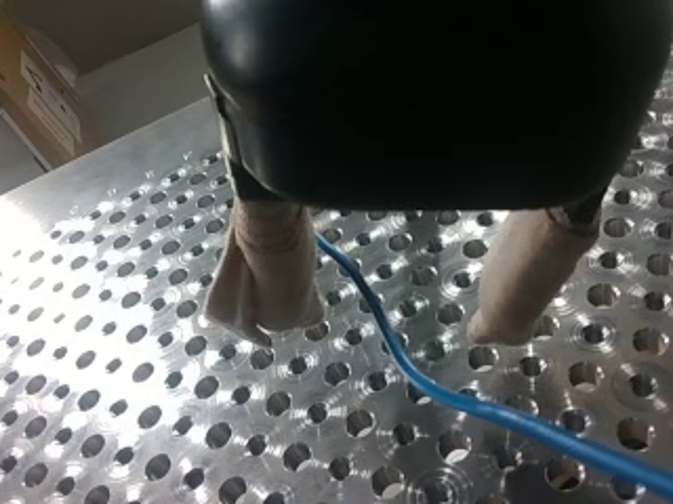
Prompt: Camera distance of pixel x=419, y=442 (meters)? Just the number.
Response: 0.171

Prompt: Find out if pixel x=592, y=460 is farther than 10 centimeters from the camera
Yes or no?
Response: yes

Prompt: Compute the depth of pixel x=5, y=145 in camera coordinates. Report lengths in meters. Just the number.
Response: 1.402

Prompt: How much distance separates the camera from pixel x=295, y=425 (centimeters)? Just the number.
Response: 18.8

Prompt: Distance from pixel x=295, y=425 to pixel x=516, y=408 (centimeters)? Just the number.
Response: 6.4

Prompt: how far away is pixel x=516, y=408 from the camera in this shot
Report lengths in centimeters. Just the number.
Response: 16.9

